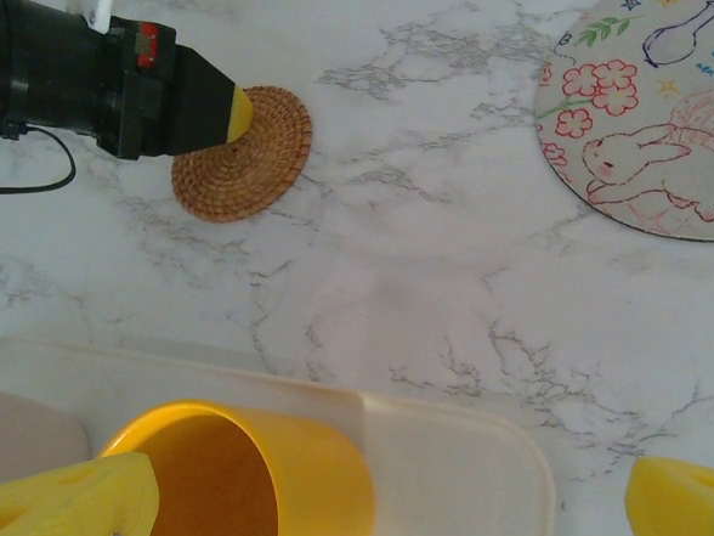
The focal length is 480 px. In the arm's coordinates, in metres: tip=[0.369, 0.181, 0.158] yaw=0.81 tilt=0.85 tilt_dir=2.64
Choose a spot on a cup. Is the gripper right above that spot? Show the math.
Cup: pixel (310, 487)
Spot straight below the gripper: (477, 484)
Gap right in the image ~ -0.046 m
Gap up in the image ~ -0.002 m
Image right, in the arm's axes = (cos(yaw), sin(yaw)) = (cos(0.81), sin(0.81)) = (0.689, 0.724)
Image up, in the arm's axes = (-sin(yaw), cos(yaw)) = (-0.724, 0.689)
Move = gap right * image right + gap up * image up = -0.046 * (0.689, 0.724) + (-0.002) * (-0.724, 0.689) = (-0.030, -0.035) m
Goal = tip + move = (0.369, 0.181) + (-0.030, -0.035) = (0.339, 0.146) m
Length of the move = sqrt((-0.030)**2 + (-0.035)**2) = 0.046 m
Lined up (within 0.02 m)? 0.046 >= 0.02, so no
